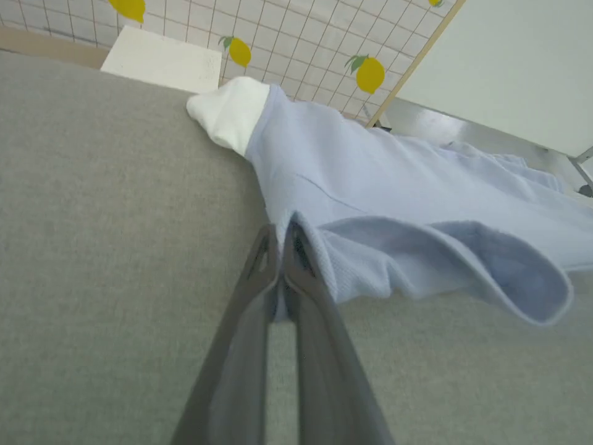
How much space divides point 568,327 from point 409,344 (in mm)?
183

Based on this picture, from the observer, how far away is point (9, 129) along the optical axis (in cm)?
17.0

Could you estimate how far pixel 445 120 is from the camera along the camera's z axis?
1178 millimetres

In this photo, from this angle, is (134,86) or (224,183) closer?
(224,183)

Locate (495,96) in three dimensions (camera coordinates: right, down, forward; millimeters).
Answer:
(709, -452, 1095)

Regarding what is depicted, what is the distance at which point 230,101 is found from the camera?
229 mm

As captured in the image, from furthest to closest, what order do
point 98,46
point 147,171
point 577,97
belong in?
point 577,97
point 98,46
point 147,171

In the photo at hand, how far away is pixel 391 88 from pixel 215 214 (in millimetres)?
777

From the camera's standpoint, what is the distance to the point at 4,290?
0.126m

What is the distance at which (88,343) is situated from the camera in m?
0.130

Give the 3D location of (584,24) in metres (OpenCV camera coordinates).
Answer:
(0.865, -0.592, 0.892)

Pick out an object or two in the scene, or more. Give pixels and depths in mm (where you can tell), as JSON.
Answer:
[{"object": "open sleeve cuff", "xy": [524, 277]}, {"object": "garment", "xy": [400, 204], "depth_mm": 235}]

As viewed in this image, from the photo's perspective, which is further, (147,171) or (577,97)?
(577,97)

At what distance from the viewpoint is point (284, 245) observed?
9.5 centimetres

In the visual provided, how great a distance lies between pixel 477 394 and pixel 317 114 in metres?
0.232

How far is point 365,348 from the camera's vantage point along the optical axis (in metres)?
0.184

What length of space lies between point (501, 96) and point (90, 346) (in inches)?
53.99

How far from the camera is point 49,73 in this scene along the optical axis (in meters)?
0.211
